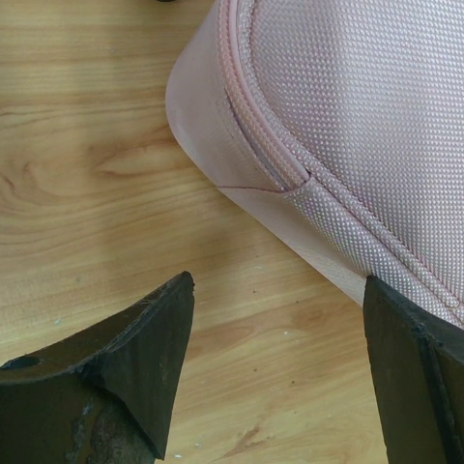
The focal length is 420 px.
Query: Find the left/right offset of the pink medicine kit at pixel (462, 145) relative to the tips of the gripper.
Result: Right: 60 millimetres.
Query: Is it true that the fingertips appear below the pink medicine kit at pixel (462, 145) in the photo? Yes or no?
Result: Yes.
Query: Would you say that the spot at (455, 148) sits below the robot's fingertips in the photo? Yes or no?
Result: No.
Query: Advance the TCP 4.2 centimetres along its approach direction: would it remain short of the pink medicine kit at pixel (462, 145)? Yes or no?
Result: No.
